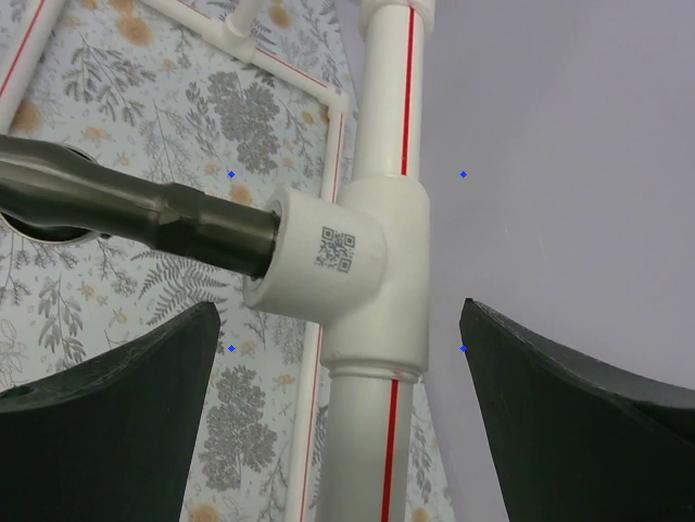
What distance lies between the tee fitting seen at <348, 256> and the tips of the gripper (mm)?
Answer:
35mm.
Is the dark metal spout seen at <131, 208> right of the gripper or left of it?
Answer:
Left.
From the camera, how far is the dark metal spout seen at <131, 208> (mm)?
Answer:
107mm.
